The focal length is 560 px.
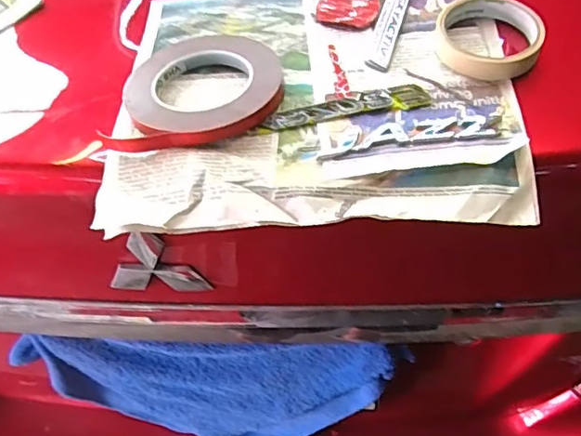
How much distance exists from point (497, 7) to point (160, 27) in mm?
310

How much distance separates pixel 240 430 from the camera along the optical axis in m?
0.724

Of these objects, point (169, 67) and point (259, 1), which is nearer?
point (169, 67)

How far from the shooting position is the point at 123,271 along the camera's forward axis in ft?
1.692

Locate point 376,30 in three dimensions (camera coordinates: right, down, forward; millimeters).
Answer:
(77, -167, 509)

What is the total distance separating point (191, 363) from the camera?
0.646 meters

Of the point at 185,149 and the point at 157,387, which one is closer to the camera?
the point at 185,149

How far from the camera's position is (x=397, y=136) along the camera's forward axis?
42.2cm

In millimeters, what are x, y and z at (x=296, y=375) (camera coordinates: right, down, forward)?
(7, 178, 629)

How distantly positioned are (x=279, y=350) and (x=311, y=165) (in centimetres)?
26.7

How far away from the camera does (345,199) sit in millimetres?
398

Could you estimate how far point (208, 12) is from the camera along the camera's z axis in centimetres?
56.1

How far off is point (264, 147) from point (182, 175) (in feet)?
0.212

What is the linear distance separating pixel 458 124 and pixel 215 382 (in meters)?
0.412

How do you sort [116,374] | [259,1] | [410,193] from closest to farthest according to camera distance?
1. [410,193]
2. [259,1]
3. [116,374]

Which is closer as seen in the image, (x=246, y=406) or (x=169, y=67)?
(x=169, y=67)

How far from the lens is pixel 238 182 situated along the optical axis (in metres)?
0.413

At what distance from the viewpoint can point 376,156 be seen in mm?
415

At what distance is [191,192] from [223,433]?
0.436 metres

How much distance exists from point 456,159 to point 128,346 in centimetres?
43.6

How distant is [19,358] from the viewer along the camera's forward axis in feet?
2.294

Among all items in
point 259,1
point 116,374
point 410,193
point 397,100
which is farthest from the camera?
point 116,374

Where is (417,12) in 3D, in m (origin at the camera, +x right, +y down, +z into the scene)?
(0.117, -0.188, 0.522)
